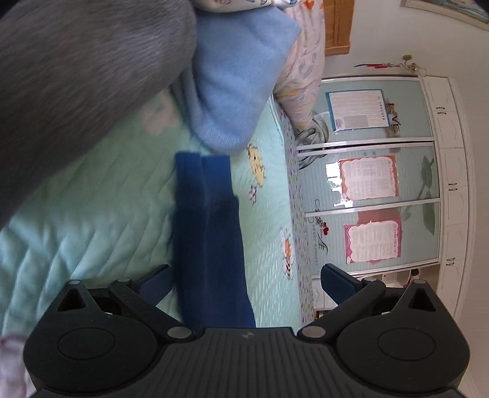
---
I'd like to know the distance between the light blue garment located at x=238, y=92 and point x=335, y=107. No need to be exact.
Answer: around 224 centimeters
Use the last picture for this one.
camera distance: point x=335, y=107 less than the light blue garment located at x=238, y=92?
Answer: no
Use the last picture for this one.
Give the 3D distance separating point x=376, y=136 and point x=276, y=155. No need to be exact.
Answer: around 195 centimeters
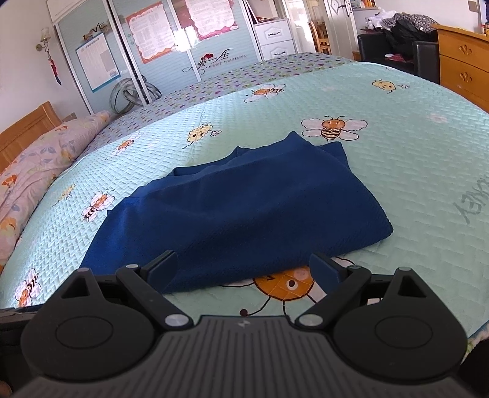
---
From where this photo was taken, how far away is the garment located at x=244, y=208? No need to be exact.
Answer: around 29 centimeters
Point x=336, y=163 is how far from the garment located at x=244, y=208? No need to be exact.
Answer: around 14 centimeters
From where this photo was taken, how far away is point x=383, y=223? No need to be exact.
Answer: around 20 centimeters
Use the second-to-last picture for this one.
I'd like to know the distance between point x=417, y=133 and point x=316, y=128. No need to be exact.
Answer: around 109 centimeters
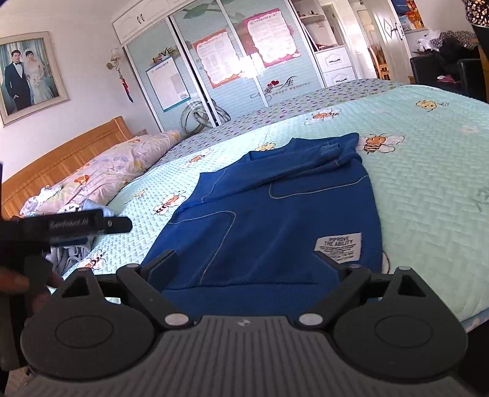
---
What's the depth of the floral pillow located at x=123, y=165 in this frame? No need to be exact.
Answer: around 123 centimeters
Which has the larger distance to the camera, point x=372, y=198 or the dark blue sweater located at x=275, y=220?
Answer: the dark blue sweater located at x=275, y=220
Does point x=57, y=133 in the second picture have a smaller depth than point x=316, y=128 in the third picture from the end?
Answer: yes
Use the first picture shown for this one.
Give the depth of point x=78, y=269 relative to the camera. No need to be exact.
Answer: around 8 centimeters
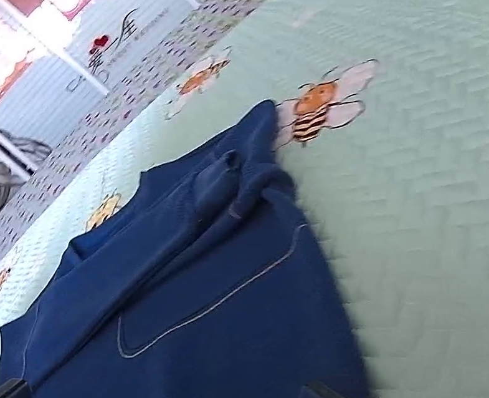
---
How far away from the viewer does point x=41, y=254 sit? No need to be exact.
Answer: around 74 centimeters
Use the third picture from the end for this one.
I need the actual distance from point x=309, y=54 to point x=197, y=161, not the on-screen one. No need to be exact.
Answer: around 127 centimeters
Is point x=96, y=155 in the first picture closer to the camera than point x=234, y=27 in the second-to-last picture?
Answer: yes
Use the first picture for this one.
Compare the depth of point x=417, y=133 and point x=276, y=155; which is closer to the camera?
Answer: point x=276, y=155
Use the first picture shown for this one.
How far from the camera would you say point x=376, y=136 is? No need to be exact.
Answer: around 190 centimeters
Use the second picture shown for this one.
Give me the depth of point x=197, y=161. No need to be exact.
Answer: around 47 centimeters
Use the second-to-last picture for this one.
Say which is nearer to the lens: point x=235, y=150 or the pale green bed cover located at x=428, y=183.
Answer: the pale green bed cover located at x=428, y=183
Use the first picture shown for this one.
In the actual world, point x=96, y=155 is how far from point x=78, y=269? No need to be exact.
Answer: around 6 centimeters
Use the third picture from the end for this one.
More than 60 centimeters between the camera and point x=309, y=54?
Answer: yes
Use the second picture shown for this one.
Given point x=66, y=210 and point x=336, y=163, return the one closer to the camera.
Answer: point x=336, y=163
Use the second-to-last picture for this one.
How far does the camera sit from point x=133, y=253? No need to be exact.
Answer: around 46 centimeters
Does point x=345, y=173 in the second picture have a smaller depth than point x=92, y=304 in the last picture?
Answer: yes
